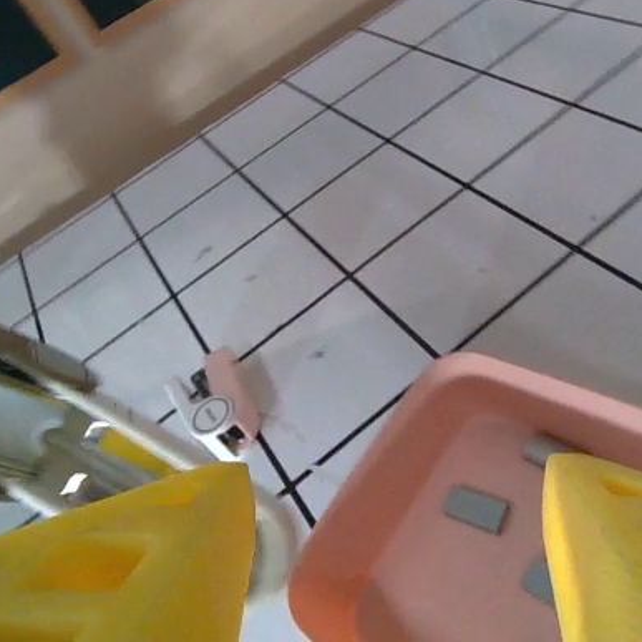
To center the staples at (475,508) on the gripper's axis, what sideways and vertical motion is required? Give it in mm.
Go 38 millimeters to the right and 152 millimeters down.
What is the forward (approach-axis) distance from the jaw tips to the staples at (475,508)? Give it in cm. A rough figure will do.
13 centimeters forward.
